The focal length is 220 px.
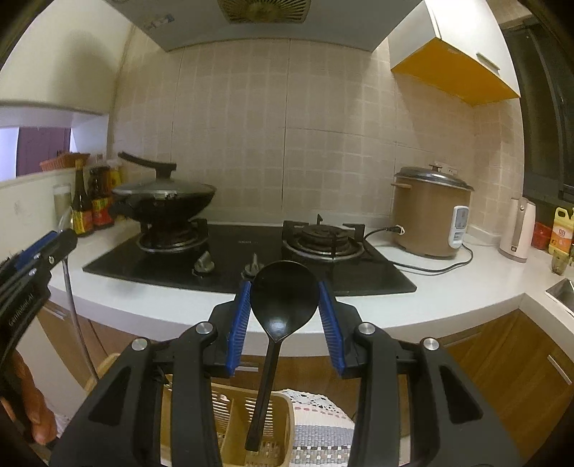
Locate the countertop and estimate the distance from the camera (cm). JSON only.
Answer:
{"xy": [448, 287], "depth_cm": 36.6}

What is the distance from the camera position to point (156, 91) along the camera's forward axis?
0.661m

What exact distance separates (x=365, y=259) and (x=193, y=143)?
2.351 ft

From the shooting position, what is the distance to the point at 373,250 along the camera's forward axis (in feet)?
1.814

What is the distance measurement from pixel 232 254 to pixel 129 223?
565 millimetres

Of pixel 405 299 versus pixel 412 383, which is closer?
pixel 412 383

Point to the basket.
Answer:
[238, 419]

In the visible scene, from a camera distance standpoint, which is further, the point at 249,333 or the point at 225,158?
the point at 225,158

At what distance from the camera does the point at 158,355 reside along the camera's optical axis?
65mm

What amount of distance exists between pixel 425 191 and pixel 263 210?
560 mm

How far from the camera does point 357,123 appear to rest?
73.2cm

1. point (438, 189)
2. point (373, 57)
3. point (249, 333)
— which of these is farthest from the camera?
point (373, 57)

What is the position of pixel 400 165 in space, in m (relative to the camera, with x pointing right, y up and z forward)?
(0.465, 0.276, 0.779)

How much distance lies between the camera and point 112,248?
481 millimetres

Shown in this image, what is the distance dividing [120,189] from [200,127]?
0.440 metres

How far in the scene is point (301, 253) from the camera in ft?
1.678

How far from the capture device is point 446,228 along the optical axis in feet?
1.599

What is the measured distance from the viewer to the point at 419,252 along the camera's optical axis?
21.54 inches

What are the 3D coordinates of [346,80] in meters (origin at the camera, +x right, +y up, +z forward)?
(0.235, 0.590, 0.680)

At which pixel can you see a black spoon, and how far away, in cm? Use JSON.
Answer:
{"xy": [283, 296], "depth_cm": 11.8}
